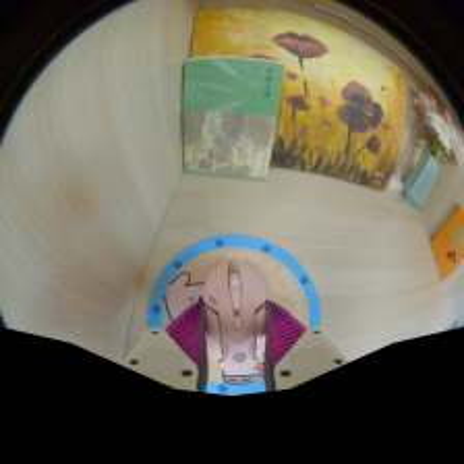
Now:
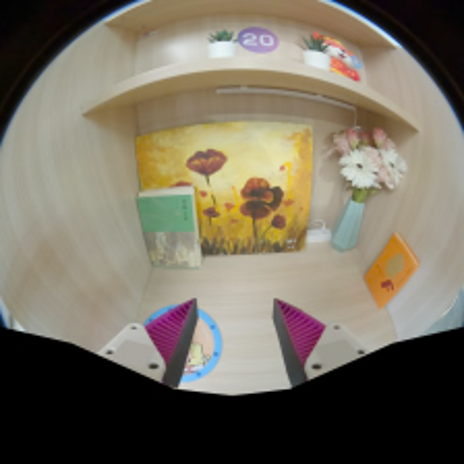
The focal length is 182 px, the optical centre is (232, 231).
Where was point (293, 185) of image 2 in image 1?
[391, 110]
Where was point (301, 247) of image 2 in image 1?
[384, 186]
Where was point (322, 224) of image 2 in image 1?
[398, 171]
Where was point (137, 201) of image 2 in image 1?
[184, 68]
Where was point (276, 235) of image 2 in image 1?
[368, 160]
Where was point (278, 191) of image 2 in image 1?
[378, 109]
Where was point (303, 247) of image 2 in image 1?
[385, 187]
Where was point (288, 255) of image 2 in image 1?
[371, 193]
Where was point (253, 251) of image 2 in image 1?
[338, 174]
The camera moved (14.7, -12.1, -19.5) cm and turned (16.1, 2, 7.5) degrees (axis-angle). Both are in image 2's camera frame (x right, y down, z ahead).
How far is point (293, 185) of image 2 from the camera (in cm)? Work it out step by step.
Same point in image 1: (391, 110)
Lens distortion: too large to triangulate
Depth ≈ 47.3 cm
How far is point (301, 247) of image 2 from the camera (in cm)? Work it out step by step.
Same point in image 1: (384, 186)
Lens distortion: too large to triangulate
Depth ≈ 56.4 cm
